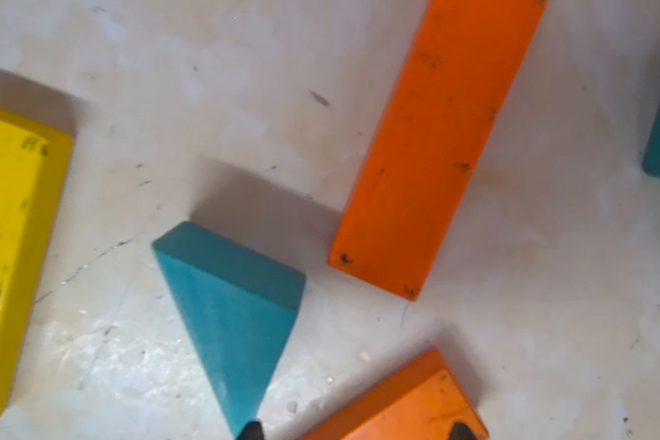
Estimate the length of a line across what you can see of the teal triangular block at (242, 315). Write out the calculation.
Physical size ≈ 3.4 cm
Edge pixels: (190, 338), (303, 289)
Apparent size = √((303 - 190)² + (338 - 289)²) = 123 px
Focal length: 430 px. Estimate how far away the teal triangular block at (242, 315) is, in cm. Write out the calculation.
Depth = focal length · physical size / apparent size = 430 · 3.4 / 123 = 11.9 cm
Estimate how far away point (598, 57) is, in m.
0.140
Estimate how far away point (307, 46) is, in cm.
13.3
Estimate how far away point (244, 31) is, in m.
0.131
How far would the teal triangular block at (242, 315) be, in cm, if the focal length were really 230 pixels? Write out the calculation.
Depth = focal length · physical size / apparent size = 230 · 3.4 / 123 = 6.4 cm
